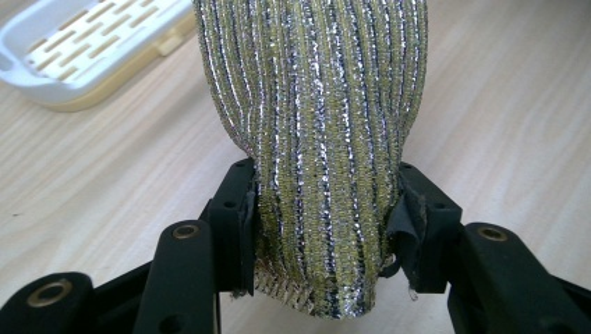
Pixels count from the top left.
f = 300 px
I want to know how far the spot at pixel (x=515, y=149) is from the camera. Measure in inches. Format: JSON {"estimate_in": 6.7}
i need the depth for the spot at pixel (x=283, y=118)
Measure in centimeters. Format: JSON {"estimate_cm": 8.1}
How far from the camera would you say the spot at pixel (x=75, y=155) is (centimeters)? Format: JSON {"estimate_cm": 17.6}
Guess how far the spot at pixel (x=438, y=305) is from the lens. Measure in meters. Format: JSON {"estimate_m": 0.141}
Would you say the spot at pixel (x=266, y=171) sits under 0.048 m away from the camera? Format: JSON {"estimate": false}
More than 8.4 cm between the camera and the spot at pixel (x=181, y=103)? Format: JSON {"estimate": true}
